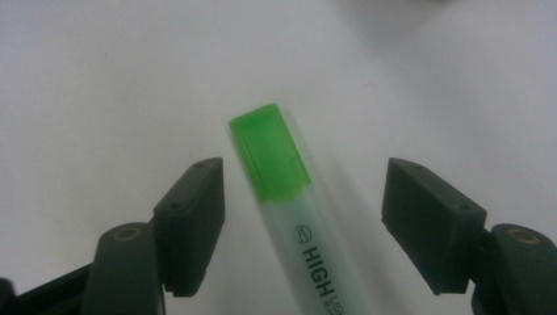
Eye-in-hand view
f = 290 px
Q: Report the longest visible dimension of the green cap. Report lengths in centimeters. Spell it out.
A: four centimetres
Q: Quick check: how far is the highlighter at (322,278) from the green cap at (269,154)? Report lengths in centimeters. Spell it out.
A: six centimetres
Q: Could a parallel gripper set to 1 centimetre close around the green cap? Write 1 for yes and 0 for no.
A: 0
